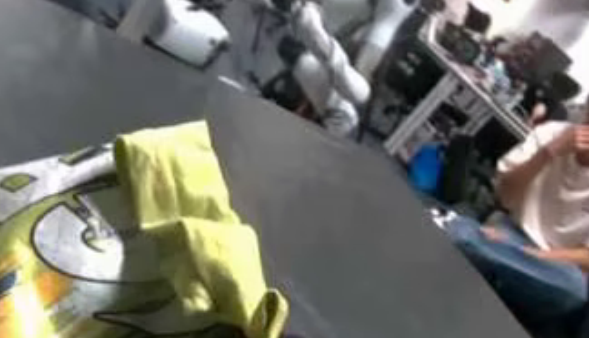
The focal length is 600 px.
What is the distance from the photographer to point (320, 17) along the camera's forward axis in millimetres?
1959

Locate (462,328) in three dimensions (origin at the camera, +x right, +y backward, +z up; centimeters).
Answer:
(17.1, -62.8, -16.5)

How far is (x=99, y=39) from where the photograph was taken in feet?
1.870

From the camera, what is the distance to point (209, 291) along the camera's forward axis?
249 mm

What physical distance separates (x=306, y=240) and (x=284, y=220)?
2.6 centimetres

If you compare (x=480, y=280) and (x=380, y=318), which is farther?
(x=480, y=280)

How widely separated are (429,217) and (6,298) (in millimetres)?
686

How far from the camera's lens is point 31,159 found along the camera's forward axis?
0.366 m

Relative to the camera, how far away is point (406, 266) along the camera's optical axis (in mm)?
649

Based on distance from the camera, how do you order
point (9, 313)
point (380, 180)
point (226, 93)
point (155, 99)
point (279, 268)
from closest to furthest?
1. point (9, 313)
2. point (279, 268)
3. point (155, 99)
4. point (226, 93)
5. point (380, 180)

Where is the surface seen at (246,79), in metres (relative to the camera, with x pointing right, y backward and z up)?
(-0.296, -3.553, 0.526)

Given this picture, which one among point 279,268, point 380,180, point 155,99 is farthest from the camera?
point 380,180

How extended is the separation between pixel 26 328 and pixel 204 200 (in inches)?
3.48

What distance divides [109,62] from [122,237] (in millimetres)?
342

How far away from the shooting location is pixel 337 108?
2.121 meters

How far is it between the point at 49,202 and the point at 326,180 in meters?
0.457

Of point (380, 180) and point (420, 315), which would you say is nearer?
point (420, 315)

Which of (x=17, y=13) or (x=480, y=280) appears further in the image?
(x=480, y=280)

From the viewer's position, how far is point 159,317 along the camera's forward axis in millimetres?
256

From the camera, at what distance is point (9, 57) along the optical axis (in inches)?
17.36

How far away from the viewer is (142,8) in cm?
155.9

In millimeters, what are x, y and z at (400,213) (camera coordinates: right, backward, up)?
(132, -774, -57)

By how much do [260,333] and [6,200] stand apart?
0.127 m
